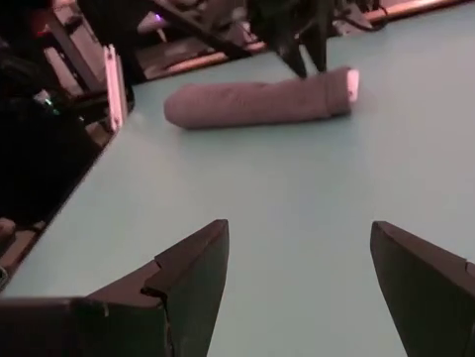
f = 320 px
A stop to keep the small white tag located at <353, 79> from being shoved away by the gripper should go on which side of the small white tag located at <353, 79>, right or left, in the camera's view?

right

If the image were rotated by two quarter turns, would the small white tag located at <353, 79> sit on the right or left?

left

